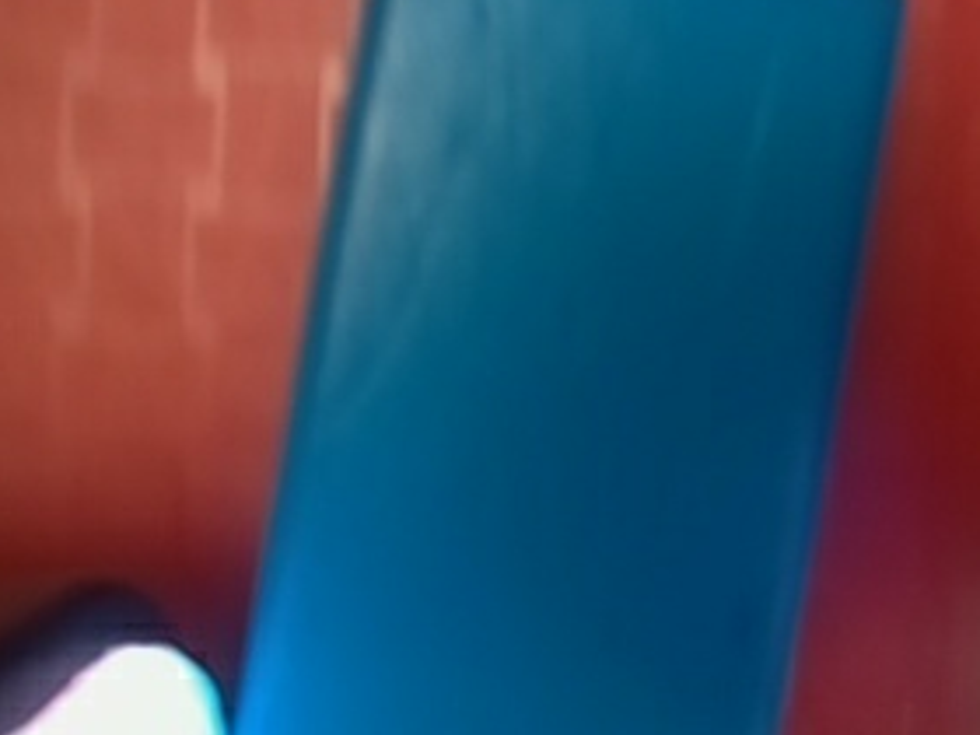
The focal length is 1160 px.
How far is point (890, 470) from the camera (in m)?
0.10
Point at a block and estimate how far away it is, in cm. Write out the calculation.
Pixel: (575, 446)
Opposite edges: (296, 412), (817, 502)
Apparent size = sqrt((817 - 296)**2 + (502 - 412)**2) = 529 px
Actual size ~ 3.8 cm
Depth = focal length * actual size / apparent size = 1160 * 3.8 / 529 = 8.3 cm
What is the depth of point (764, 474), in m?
0.08
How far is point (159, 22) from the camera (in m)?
0.10
